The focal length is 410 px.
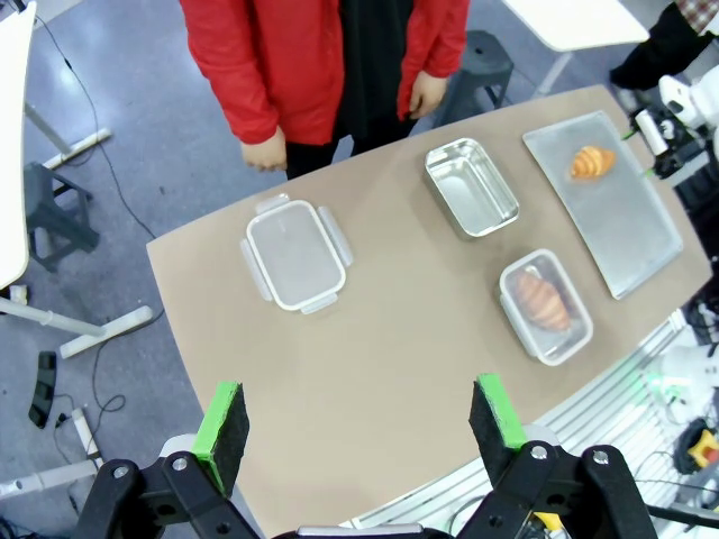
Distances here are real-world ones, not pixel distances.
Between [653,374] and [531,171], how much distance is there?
61.5 cm

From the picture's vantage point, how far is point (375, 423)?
64.7cm

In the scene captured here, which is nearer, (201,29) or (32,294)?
(201,29)

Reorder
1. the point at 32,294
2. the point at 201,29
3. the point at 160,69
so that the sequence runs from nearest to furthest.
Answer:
the point at 201,29
the point at 32,294
the point at 160,69

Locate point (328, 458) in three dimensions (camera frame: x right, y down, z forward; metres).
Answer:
(-0.051, 0.303, 0.627)

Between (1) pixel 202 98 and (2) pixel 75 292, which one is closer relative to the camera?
(2) pixel 75 292

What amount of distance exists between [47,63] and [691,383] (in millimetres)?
3453

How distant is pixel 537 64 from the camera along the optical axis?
2.038m

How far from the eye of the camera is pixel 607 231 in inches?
30.60

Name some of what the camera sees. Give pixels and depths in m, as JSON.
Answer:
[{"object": "empty steel container", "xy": [472, 185], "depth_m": 0.774}]

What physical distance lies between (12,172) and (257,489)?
37.34 inches

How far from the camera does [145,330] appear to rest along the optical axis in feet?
5.057

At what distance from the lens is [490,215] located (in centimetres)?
76.1

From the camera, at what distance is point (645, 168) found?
0.839m

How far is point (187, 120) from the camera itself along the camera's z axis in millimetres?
1763

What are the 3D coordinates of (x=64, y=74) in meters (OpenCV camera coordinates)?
(-1.802, -1.229, 1.798)

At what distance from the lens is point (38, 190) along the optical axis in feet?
3.813

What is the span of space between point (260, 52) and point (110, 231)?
1.457 meters
